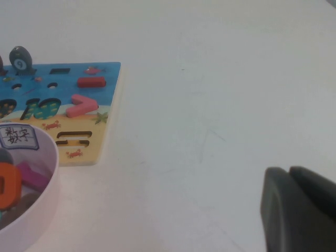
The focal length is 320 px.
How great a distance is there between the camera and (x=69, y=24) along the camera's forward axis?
1.756ft

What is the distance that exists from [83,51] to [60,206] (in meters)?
0.265

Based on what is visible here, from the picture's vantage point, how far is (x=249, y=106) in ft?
1.119

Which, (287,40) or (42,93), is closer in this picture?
(42,93)

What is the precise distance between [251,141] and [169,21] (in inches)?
11.48

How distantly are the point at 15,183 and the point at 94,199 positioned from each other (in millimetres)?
66

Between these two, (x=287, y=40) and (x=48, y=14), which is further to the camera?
(x=48, y=14)

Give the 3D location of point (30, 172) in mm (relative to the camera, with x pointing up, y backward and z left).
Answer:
(-38, -277, 115)

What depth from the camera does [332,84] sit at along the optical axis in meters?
0.358

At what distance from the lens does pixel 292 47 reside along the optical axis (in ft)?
1.395

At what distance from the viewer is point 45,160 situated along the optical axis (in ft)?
0.902

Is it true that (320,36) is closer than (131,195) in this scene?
No

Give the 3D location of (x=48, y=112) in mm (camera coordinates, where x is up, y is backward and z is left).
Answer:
(19, -353, 127)

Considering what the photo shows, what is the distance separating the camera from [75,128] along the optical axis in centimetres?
33.0

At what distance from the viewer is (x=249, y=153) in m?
0.291

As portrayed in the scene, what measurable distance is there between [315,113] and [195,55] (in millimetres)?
174

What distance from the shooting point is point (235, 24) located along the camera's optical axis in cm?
49.0
